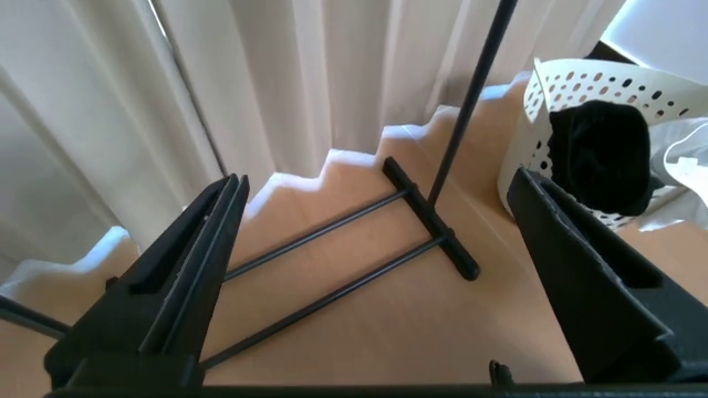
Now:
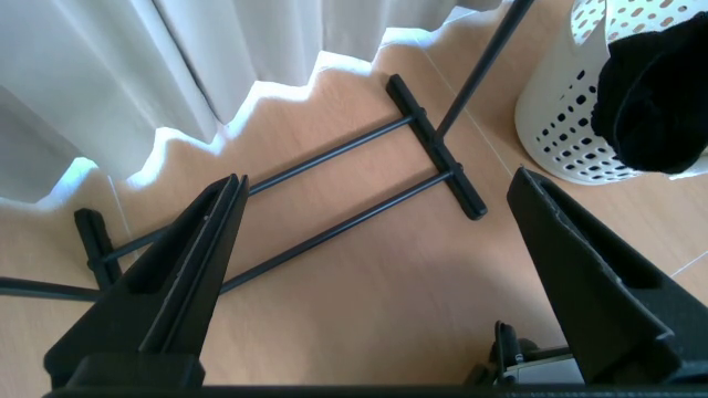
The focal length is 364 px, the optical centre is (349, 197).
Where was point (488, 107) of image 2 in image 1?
[473, 182]
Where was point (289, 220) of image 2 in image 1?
[298, 285]
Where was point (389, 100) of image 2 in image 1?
[386, 179]
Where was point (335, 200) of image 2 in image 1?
[340, 266]
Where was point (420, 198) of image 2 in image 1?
[418, 262]
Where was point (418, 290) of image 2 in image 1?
[421, 348]
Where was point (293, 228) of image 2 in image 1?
[302, 292]
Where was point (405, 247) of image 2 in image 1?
[406, 307]
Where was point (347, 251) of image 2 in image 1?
[352, 312]
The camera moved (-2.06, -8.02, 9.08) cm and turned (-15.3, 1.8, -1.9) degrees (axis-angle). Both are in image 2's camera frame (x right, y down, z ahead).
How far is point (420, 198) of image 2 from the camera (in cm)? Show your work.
Match in image 1: (418, 262)
Lens distortion: small
Without the rotation = (418, 262) rotated by (15.3, -1.8, 1.9) degrees = (405, 166)
Disparity in y = 166 - 198 = -32 px
Pixels from centre = 166 - 197 = -31 px
Depth = (focal length * move down - pixels from centre * move ahead) / disparity = (364 * (-8.02) - (-31) * 9.08) / (-32) = (-2919.28 - (-281.48)) / (-32) = -2637.8 / (-32) = 82.4 cm
